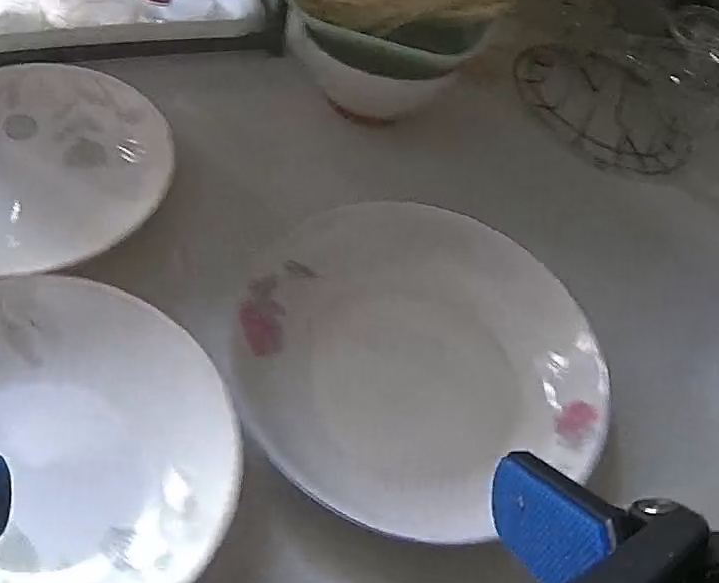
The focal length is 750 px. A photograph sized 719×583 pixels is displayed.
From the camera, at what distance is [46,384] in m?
0.36

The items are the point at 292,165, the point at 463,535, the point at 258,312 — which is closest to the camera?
the point at 463,535

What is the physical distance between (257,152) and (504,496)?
1.276 feet

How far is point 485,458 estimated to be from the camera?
1.249 feet

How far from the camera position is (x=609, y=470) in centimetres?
39.9

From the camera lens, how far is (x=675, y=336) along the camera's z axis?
18.72 inches

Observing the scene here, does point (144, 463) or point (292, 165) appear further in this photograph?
point (292, 165)

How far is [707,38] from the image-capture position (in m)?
0.49

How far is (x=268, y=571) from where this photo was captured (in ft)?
1.07

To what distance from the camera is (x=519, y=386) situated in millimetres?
412

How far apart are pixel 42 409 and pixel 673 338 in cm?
38.8

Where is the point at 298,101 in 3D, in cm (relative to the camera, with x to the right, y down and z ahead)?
(-4.3, -13.8, 53.5)

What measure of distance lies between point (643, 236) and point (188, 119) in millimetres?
336

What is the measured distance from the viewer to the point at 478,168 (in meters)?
0.53

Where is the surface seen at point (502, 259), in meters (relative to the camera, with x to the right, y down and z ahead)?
(0.084, -0.018, 0.434)

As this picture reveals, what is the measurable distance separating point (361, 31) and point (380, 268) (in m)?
0.16
